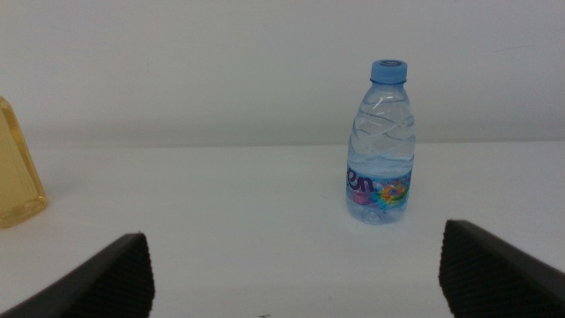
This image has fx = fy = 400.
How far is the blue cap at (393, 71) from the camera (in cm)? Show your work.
True size ≈ 3.0 cm
Endpoints: (372, 71), (406, 71)
Size in the image = 406 − 372 = 34 px
Distance from the camera = focal length × true size / size in the image = 400 × 3.0 / 34 = 35.3 cm
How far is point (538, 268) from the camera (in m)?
0.092
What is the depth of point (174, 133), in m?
0.655
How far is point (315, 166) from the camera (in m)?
0.550
